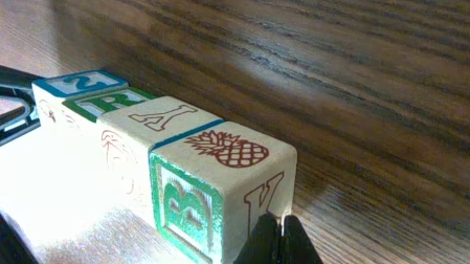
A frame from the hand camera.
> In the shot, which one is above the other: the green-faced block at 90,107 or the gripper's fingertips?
the green-faced block at 90,107
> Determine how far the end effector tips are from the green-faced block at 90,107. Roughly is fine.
8 cm
